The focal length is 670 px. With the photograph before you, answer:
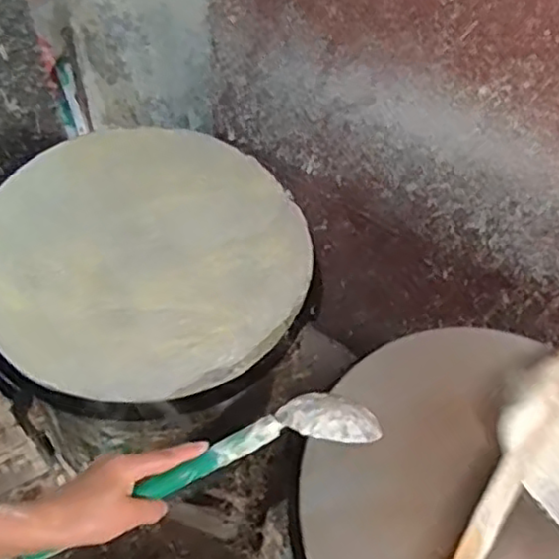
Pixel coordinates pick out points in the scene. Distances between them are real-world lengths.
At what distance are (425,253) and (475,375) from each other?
53.6 cm

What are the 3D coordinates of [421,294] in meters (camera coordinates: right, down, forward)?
(0.282, 0.029, 1.353)

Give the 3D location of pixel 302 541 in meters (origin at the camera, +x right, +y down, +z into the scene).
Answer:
(0.021, 0.242, 0.632)

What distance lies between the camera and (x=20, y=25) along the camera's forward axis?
3.875 ft

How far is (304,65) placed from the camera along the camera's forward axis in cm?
102.1

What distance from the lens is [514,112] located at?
901 mm

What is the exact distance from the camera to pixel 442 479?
666 mm

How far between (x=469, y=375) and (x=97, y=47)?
97.4cm

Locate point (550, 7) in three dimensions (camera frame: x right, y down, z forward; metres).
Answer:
(0.311, -0.312, 0.774)

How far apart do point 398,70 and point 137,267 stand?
1.551 feet

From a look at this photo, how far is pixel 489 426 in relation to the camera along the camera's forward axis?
692 mm

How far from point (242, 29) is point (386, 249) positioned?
482 mm

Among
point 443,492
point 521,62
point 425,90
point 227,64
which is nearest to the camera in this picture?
point 443,492

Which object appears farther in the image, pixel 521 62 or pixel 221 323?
pixel 521 62

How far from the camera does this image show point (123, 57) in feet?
4.217

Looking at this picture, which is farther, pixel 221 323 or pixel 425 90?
pixel 425 90

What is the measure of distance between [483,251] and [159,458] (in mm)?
755

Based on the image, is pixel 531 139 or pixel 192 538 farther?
pixel 192 538

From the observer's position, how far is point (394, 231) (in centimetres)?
121.2

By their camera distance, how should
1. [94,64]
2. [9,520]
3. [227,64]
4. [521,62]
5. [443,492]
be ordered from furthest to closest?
[94,64] → [227,64] → [521,62] → [443,492] → [9,520]

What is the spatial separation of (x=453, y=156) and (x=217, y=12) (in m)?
0.433

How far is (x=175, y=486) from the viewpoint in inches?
23.09

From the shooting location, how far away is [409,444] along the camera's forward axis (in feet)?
2.254
